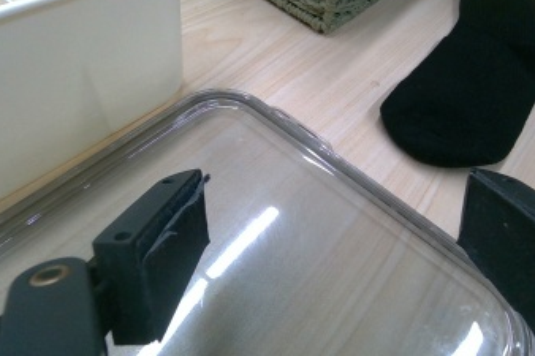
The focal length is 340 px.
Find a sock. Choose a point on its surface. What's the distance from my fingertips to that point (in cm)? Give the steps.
Where the fingertips would meet: pixel (330, 189), depth ≈ 11.4 cm
Sock: pixel (455, 109), depth ≈ 21.6 cm
Forward = object depth - fingertip depth = 21.6 - 11.4 = 10.2 cm
Right of the fingertips ≈ 8.7 cm
Down from the fingertips ≈ -4.3 cm
Total distance = sqrt(forward^2 + right^2 + down^2) = sqrt(10.2^2 + 8.7^2 + (-4.3)^2) = 14.1 cm
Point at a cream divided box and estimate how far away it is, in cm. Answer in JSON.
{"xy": [73, 37], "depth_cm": 11.7}
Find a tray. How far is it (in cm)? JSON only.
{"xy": [331, 276], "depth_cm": 14.9}
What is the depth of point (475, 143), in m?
0.202
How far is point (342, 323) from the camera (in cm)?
13.9
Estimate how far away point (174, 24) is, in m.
0.153
